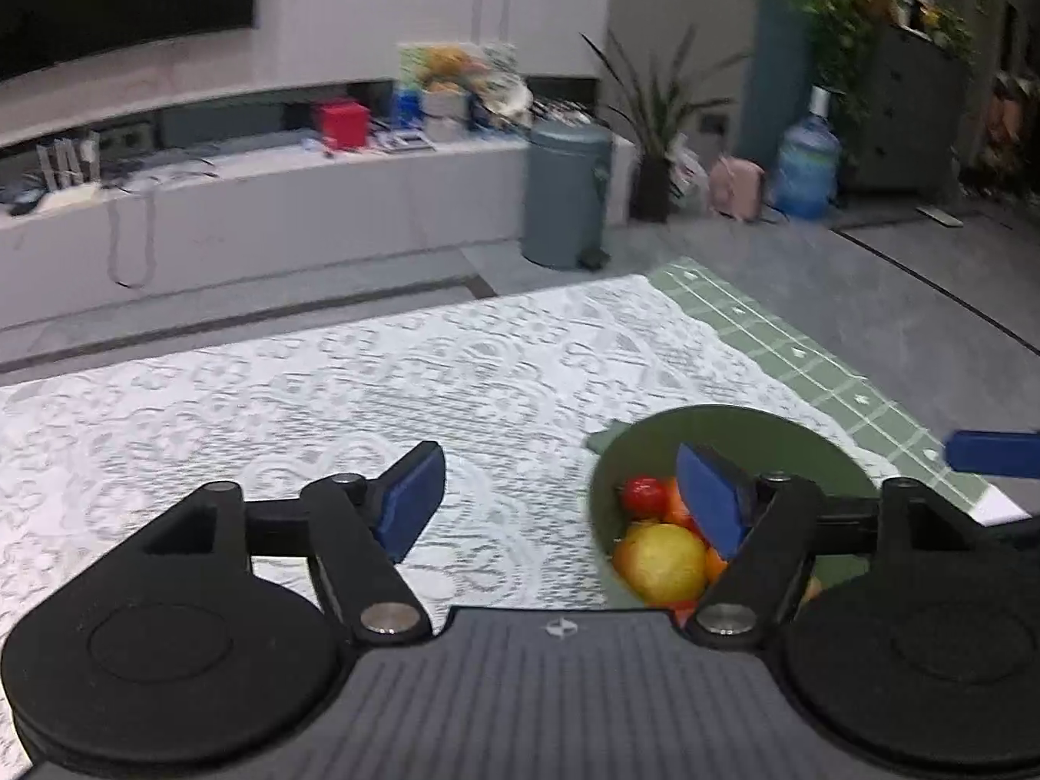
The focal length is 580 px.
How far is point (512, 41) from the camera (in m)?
1.766
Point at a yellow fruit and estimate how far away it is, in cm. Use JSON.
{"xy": [662, 559], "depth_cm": 29.7}
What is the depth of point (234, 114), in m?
1.492
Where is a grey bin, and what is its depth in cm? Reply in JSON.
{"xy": [568, 160], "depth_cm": 153.4}
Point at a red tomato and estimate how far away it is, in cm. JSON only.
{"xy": [644, 500], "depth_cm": 35.4}
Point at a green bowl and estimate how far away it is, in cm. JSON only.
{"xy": [760, 441], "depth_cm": 38.7}
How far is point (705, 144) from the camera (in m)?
2.374
